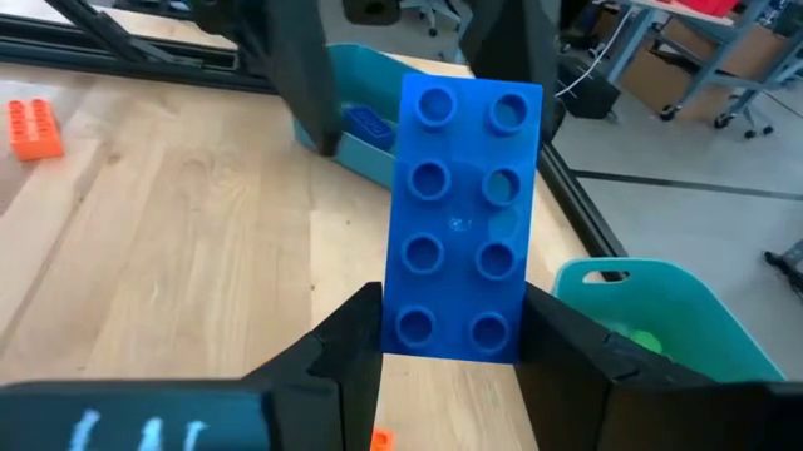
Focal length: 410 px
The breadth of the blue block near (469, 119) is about 0.03 meters.
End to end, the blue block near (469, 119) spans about 0.06 meters.
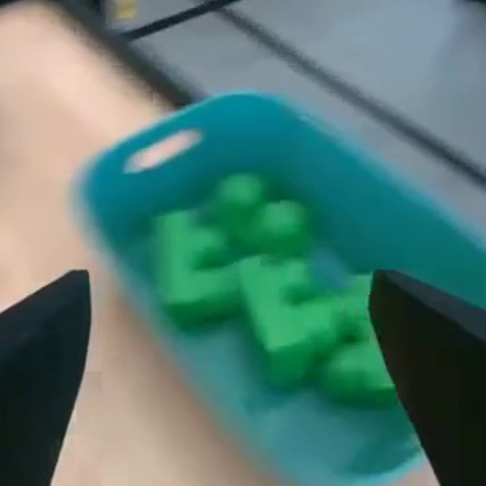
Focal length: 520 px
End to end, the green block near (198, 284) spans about 0.07 meters.
